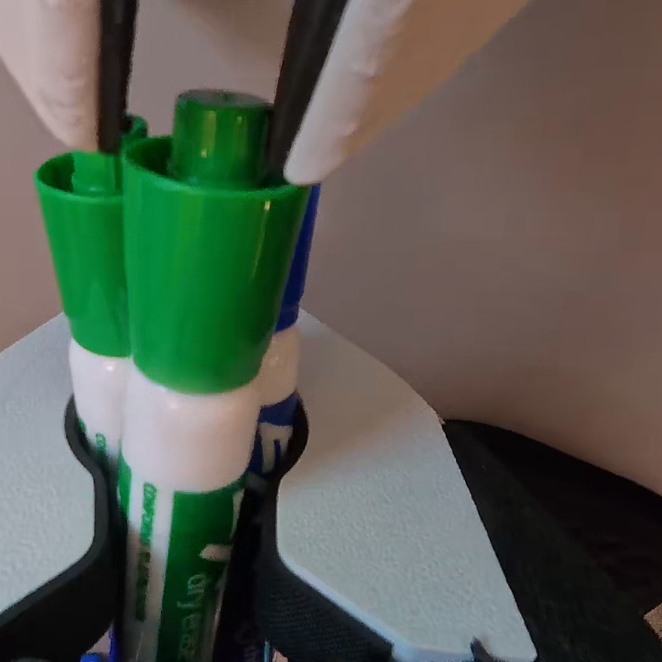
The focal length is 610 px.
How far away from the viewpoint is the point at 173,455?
0.065m

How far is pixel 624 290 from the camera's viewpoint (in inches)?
9.94

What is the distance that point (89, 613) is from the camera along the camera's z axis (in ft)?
0.220

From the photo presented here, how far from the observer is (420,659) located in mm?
65

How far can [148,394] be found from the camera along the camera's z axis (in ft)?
0.208

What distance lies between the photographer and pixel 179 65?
17.0 centimetres

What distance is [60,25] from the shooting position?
38 millimetres

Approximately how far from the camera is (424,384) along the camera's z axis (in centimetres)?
25.3

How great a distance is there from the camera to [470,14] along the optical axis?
0.046 m
